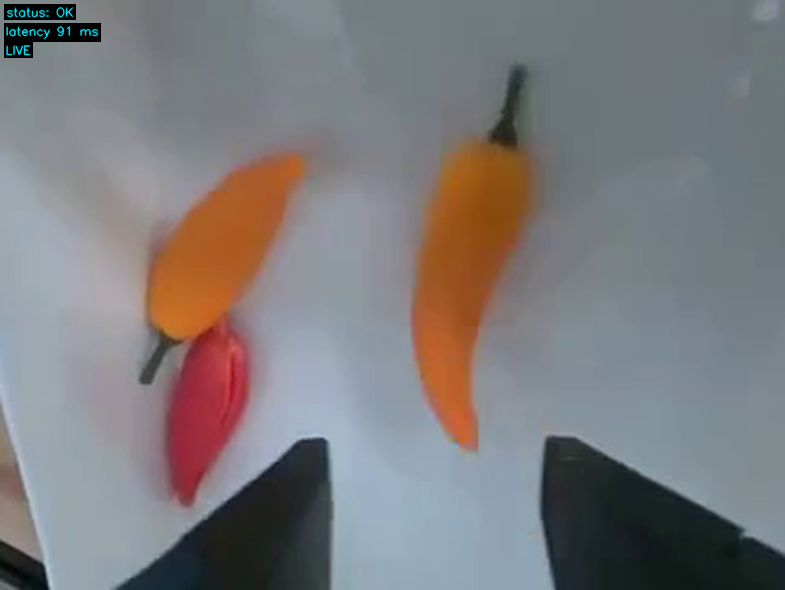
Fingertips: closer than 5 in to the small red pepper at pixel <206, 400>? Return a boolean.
True

